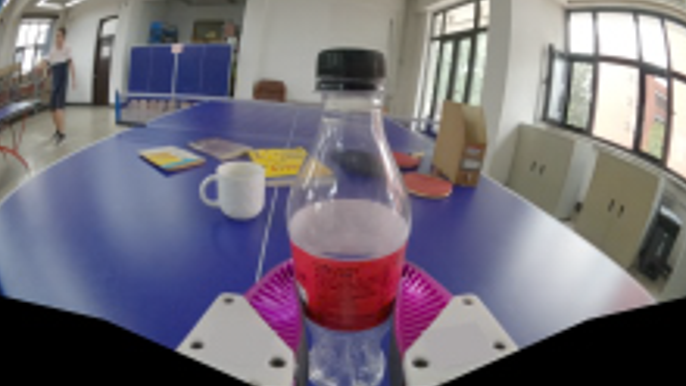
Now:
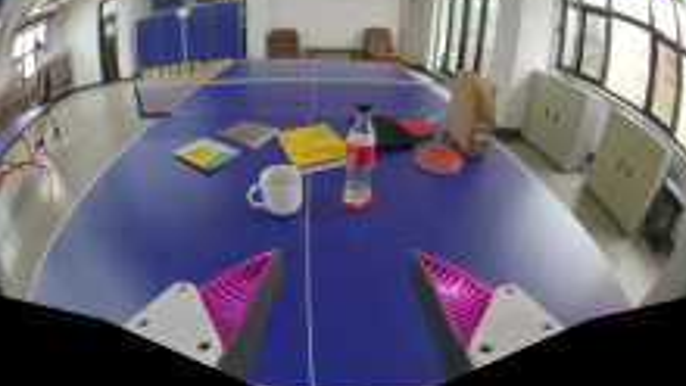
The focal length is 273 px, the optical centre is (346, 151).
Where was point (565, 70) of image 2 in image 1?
[552, 122]
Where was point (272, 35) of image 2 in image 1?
[260, 85]
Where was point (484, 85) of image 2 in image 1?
[475, 114]
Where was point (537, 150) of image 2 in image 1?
hidden
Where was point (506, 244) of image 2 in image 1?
[513, 263]
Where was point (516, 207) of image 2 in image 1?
[516, 229]
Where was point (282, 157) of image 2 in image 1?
hidden
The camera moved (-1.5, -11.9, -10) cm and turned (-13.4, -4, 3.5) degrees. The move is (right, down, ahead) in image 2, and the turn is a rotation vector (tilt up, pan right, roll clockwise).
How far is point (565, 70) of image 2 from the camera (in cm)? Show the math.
Match in image 1: (552, 122)
Lens distortion: too large to triangulate
Depth by eye: about 274.9 cm
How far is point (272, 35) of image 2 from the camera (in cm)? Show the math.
Match in image 1: (260, 85)
Lens distortion: too large to triangulate
Depth by eye: about 555.2 cm
